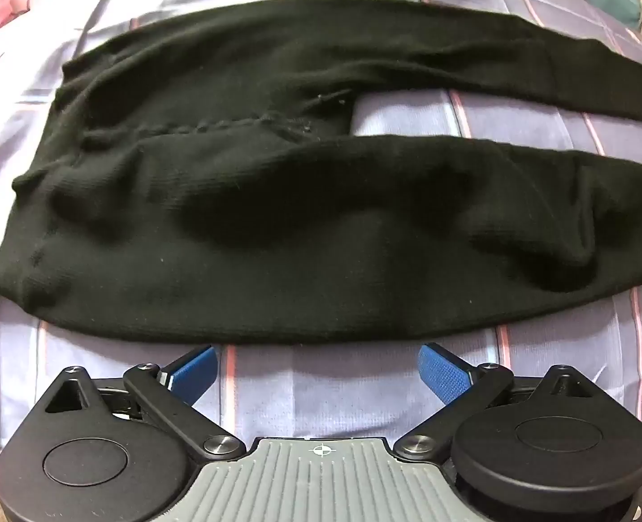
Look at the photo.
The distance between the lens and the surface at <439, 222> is 18.1 cm.
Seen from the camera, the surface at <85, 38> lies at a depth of 23.9 cm.
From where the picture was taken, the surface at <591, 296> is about 16.2 cm away.
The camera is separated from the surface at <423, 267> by 17.5 cm.
